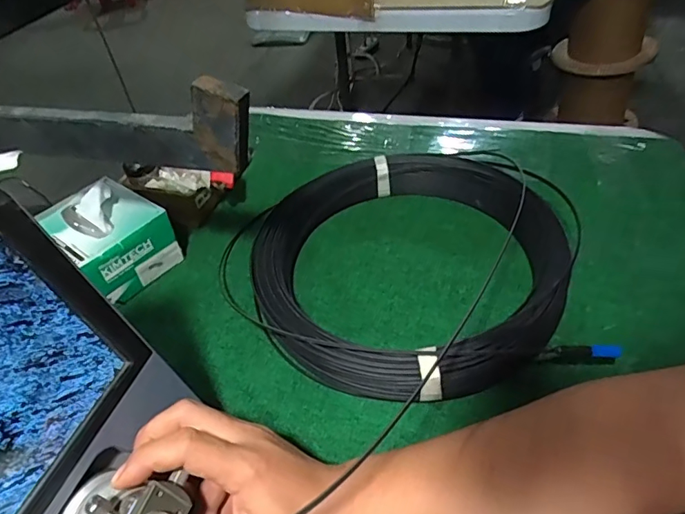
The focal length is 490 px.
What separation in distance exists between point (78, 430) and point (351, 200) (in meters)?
0.388

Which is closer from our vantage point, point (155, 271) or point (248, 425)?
point (248, 425)

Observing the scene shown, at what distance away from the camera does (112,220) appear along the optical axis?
520mm

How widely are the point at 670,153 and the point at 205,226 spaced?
0.597 m

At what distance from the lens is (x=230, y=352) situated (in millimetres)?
475

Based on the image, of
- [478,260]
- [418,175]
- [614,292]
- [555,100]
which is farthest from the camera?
[555,100]

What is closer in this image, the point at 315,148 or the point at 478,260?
the point at 478,260

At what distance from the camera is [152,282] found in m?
0.547

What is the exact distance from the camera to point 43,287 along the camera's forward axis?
0.277m

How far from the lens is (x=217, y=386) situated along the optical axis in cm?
45.1

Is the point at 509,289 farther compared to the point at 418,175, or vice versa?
the point at 418,175

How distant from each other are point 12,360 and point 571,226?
501 millimetres

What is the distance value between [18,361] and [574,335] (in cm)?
42.9

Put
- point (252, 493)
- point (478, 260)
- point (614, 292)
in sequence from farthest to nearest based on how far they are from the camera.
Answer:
point (478, 260), point (614, 292), point (252, 493)

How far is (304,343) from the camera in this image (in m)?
0.417

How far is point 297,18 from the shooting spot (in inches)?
44.65

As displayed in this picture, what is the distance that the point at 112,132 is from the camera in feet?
1.289

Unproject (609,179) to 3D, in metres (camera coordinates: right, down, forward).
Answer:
(0.327, -0.095, 0.597)

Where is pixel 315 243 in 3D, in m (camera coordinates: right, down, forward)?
(-0.032, -0.016, 0.567)

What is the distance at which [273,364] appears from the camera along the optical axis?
463 mm

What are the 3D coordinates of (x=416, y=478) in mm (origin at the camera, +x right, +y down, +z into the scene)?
(49, 147, 324)

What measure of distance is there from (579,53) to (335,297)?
1723 mm

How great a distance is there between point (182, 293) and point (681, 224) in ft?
1.820
